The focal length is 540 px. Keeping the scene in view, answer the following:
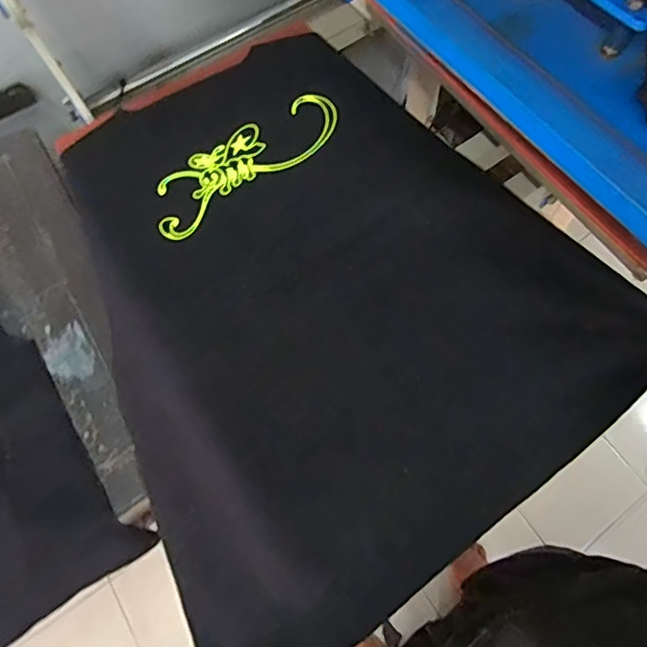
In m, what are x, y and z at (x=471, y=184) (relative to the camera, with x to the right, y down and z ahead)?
(0.192, -0.180, 0.670)

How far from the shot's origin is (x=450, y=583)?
141.5 cm

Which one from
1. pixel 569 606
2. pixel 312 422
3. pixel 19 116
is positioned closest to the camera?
pixel 569 606

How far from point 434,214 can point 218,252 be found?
0.873ft

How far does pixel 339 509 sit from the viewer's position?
57.8 centimetres

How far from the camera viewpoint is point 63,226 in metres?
0.776

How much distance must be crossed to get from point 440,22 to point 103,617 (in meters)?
1.486

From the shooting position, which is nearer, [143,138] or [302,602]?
[302,602]

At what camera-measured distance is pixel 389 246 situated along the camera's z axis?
63.3 cm

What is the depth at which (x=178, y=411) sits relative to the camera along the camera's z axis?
23.67 inches

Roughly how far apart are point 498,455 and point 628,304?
0.723 ft

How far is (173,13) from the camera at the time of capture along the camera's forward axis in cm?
101.6

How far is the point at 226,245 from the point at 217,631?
399 mm

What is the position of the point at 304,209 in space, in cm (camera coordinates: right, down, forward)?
(-2.3, -14.5, 66.4)

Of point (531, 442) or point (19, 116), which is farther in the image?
point (19, 116)

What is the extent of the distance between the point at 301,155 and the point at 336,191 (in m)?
0.075

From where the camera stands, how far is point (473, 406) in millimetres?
598

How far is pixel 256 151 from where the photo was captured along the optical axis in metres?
0.698

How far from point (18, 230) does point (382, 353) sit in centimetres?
55.5

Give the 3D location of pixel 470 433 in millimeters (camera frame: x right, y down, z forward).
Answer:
(160, 115, 593)

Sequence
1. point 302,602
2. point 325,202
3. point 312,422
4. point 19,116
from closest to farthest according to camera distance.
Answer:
1. point 302,602
2. point 312,422
3. point 325,202
4. point 19,116

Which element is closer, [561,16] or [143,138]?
[561,16]

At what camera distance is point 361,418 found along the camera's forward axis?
606 mm
